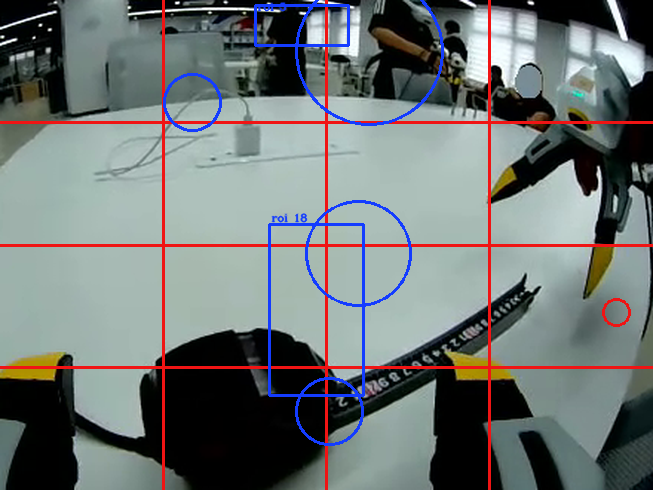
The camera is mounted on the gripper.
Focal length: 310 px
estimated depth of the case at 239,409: 93 millimetres
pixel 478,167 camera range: 632 millimetres
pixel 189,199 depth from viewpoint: 366 millimetres
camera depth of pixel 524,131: 1313 millimetres
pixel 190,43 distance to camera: 898 millimetres
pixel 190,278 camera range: 254 millimetres
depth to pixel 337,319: 244 millimetres
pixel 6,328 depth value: 151 millimetres
